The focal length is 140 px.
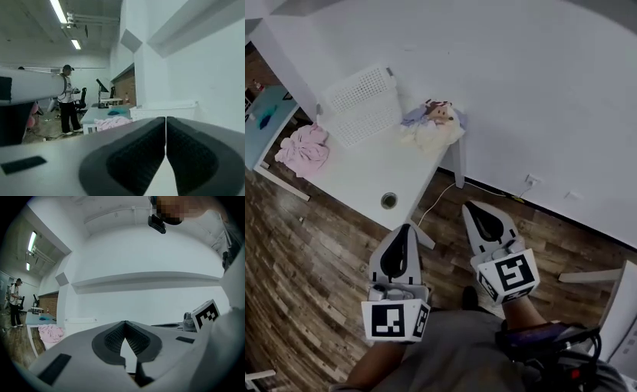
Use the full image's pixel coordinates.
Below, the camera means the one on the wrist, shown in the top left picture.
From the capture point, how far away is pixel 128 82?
284.2cm

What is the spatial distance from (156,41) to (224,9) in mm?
689

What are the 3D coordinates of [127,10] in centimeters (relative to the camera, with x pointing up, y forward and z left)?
(78.8, 109.7, -1.0)

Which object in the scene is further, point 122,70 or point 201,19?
point 122,70

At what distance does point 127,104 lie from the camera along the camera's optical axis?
266.7 cm

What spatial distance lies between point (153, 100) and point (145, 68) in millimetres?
284

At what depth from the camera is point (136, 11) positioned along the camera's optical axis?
1.10m

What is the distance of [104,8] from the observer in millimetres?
2950

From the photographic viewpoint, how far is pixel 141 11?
1.11m

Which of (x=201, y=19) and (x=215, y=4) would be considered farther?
(x=201, y=19)

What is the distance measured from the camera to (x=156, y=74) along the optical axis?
1.15 meters

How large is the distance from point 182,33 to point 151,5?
37.8 cm

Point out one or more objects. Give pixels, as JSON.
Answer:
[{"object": "person", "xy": [68, 98]}]

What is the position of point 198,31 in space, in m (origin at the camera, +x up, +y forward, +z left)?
(0.374, 0.636, -0.430)

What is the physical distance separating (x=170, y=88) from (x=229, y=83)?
2.022 ft

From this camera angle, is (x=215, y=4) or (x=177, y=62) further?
(x=177, y=62)

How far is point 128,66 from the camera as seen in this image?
213.7cm

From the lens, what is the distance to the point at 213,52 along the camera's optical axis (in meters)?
0.56
